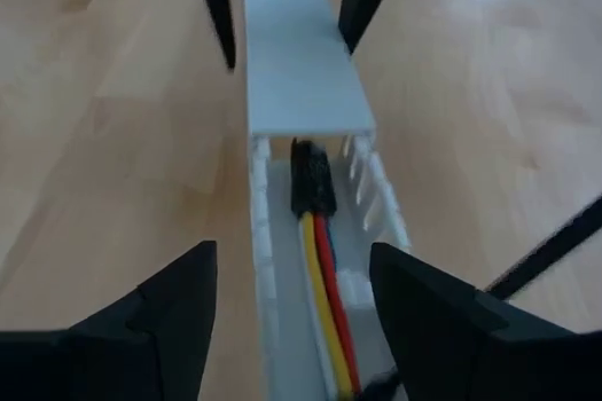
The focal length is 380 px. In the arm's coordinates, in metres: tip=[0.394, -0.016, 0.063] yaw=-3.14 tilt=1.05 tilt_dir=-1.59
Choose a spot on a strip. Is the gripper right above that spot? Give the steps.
Strip: at (297, 69)
Where the gripper would land: (275, 320)
Offset right in the picture ≈ 0.008 m
Offset up in the picture ≈ 0.098 m
Picture right, in the arm's axes = (cos(yaw), sin(yaw)) = (cos(-3.14), sin(-3.14)) = (-1.000, -0.002)
Picture up, in the arm's axes = (-sin(yaw), cos(yaw)) = (0.002, -1.000)
Move = offset right × picture right + offset up × picture up = 0.008 × (-1.000, -0.002) + 0.098 × (0.002, -1.000) = (-0.008, -0.098) m
Target = tip + move = (0.394, -0.016) + (-0.008, -0.098) = (0.386, -0.114) m
Length of the move = √((-0.008)² + (-0.098)²) = 0.098 m
Lined up (within 0.02 m)? 0.098 ≥ 0.02, so no
